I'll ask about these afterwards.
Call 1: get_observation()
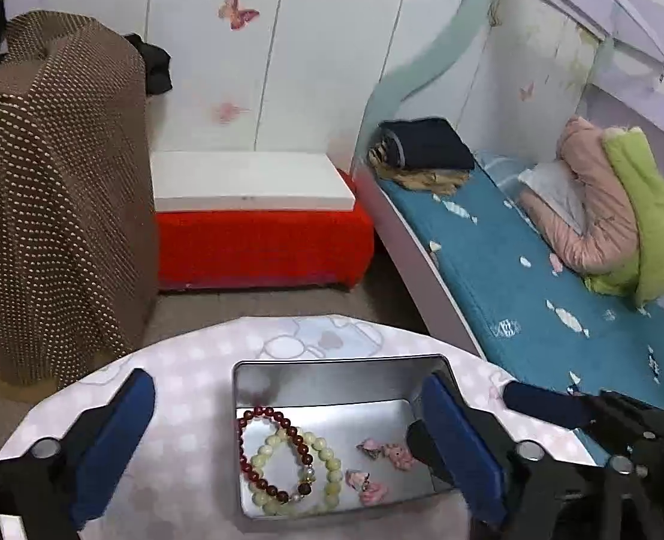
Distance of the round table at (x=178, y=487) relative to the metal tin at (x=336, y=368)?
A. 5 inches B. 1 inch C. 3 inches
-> A
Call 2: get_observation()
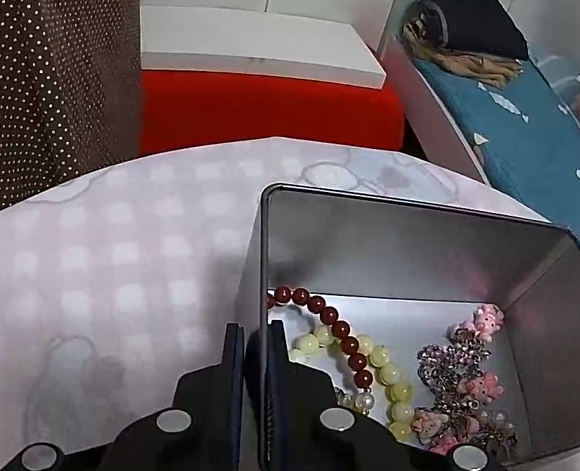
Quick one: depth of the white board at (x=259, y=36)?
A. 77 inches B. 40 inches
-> B
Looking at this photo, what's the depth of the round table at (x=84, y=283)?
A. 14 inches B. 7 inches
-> B
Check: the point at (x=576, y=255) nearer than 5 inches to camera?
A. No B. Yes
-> A
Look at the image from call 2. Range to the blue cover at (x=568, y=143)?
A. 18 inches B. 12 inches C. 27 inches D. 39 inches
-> D
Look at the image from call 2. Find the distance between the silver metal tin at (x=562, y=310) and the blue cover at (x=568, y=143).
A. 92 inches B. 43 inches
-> B
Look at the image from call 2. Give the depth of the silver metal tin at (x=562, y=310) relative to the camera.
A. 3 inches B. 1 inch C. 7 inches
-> C
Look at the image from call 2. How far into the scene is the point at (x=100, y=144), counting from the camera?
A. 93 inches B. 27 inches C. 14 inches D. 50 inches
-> B
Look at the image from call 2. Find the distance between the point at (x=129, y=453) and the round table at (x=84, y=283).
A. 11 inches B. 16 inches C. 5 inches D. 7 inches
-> C
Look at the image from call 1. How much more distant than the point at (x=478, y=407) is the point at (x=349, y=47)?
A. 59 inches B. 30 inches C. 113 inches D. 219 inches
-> B
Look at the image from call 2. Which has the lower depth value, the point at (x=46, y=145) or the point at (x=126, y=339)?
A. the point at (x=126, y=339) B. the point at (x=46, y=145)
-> A
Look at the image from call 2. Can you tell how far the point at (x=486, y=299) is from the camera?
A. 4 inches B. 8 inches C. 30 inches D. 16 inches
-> B
